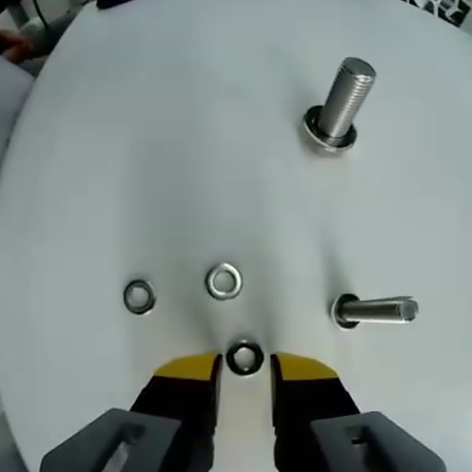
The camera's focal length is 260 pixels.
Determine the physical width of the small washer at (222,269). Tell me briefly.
The small washer at (222,269) has a width of 1.8 centimeters.
